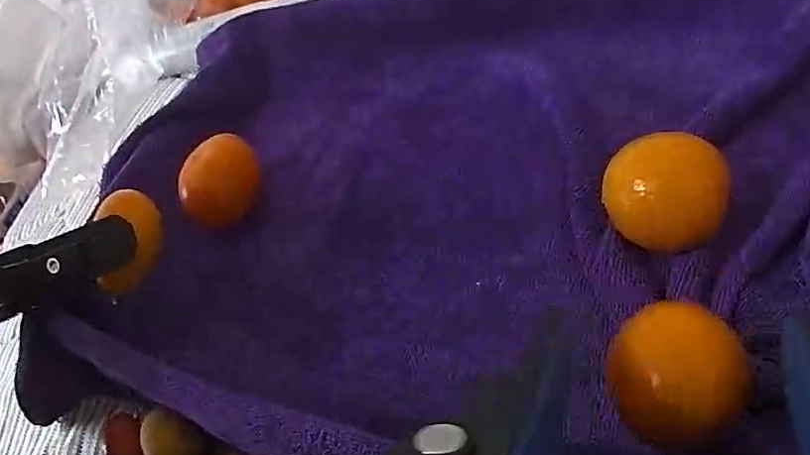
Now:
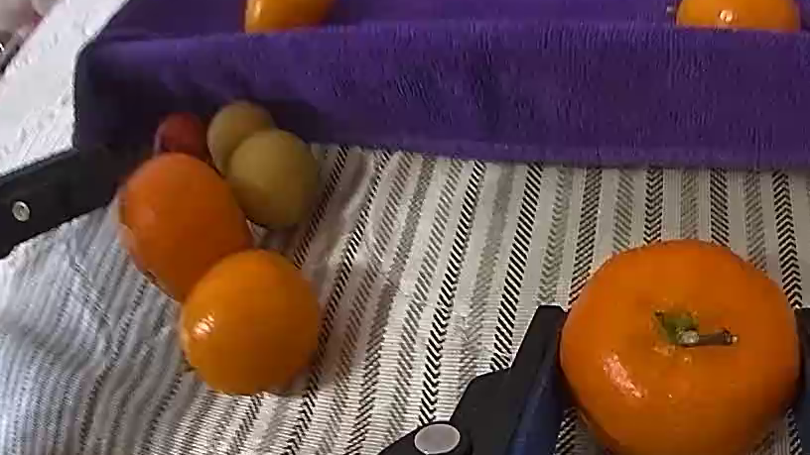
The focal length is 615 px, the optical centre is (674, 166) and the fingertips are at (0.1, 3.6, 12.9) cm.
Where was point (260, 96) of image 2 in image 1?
[177, 412]
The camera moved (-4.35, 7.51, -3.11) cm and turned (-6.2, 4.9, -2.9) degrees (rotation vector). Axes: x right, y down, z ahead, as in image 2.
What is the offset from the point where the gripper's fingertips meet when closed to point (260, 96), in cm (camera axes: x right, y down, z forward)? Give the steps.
In image 1: (177, 412)
Lens distortion: too large to triangulate
Depth: about 15.3 cm
Right of the camera: about -12.4 cm
Down from the camera: about -2.1 cm
Offset = (right, down, depth) - fingertips = (-12.4, -2.1, 15.3) - (0.1, 3.6, 12.9) = (-12.5, -5.7, 2.4) cm
Is that point where the fingertips would close? no
